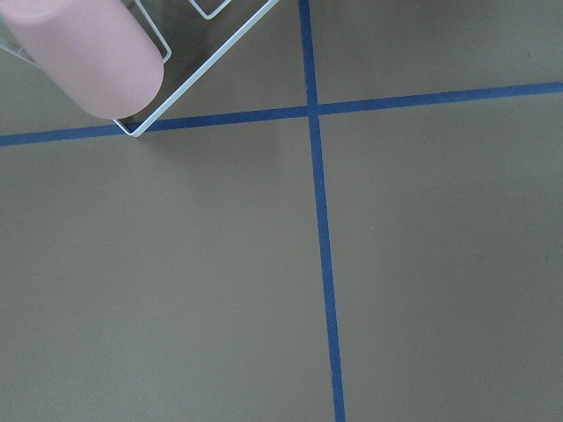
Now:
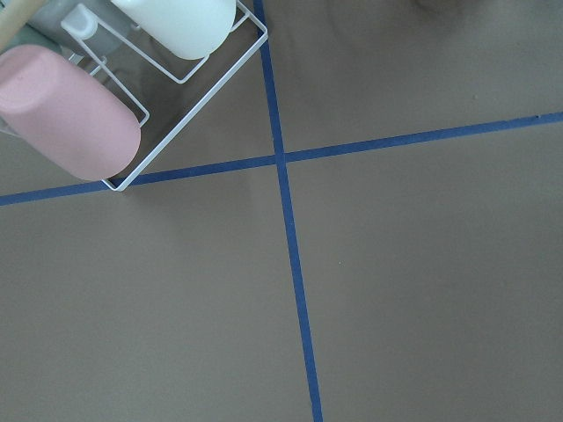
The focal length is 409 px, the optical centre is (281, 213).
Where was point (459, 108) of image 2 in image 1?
[512, 65]
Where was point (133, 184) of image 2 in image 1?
[150, 129]
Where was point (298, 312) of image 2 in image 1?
[323, 277]
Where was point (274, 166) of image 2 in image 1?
[306, 118]
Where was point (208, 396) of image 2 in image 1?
[223, 361]
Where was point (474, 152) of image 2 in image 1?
[525, 115]
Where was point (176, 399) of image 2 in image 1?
[188, 362]
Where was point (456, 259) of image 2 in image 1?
[495, 230]
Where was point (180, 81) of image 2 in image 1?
[207, 16]
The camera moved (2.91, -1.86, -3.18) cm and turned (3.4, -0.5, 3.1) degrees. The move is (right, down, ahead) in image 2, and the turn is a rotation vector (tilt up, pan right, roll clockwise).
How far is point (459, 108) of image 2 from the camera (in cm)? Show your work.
Match in image 1: (512, 65)
Lens distortion: small
Without the rotation = (512, 65) rotated by (-3.4, 0.5, -3.1) degrees = (504, 79)
Shift in x = 504 − 459 = 45 px
Pixels from centre = 504 − 281 = 223 px
Depth = (focal length × move right − pixels from centre × move ahead) ÷ shift = (409 × 2.91 − 223 × (-3.18)) ÷ 45 = (1190.19 − (-709.14)) ÷ 45 = 1899.33 ÷ 45 = 42.2 cm
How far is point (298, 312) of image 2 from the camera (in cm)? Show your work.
Match in image 1: (323, 277)
Lens distortion: small
Without the rotation = (323, 277) rotated by (-3.4, 0.5, -3.1) degrees = (331, 300)
Shift in x = 331 − 298 = 33 px
Pixels from centre = 331 − 281 = 50 px
Depth = (focal length × move right − pixels from centre × move ahead) ÷ shift = (409 × 2.91 − 50 × (-3.18)) ÷ 33 = (1190.19 − (-159)) ÷ 33 = 1349.19 ÷ 33 = 40.9 cm
